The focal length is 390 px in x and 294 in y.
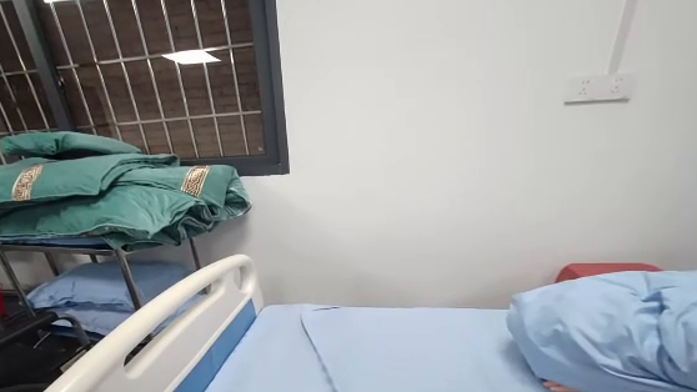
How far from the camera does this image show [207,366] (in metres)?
0.664

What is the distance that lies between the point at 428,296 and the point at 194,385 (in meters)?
1.093

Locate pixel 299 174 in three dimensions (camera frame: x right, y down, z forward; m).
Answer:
(-0.209, -0.108, 1.691)

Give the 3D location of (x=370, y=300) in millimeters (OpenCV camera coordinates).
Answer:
(99, 572, 1558)

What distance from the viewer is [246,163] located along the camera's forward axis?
1545mm

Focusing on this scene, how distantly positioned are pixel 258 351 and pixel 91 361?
465 mm

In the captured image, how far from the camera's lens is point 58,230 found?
43.80 inches

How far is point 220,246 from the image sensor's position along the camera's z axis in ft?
5.043

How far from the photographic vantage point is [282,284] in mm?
1572

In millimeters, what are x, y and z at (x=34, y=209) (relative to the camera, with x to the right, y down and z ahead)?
(-984, 43, 1131)

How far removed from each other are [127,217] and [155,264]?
740 millimetres

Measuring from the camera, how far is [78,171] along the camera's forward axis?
109.8 cm

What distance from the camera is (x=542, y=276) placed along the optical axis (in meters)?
1.420

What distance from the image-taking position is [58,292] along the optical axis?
52.30 inches

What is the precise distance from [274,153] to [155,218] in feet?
1.938

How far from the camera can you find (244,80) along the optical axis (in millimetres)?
2193
